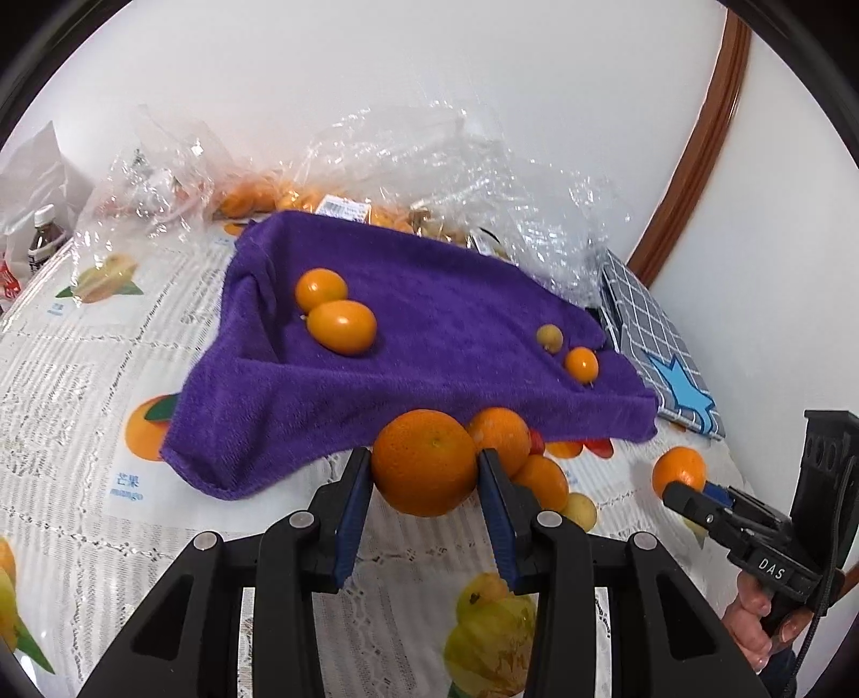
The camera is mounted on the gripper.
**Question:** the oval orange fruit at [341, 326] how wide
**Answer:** 42 millimetres

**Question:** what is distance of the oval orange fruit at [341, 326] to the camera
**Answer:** 184 millimetres

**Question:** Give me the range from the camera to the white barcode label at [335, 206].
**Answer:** 332 millimetres

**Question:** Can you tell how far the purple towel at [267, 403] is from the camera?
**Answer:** 124 millimetres

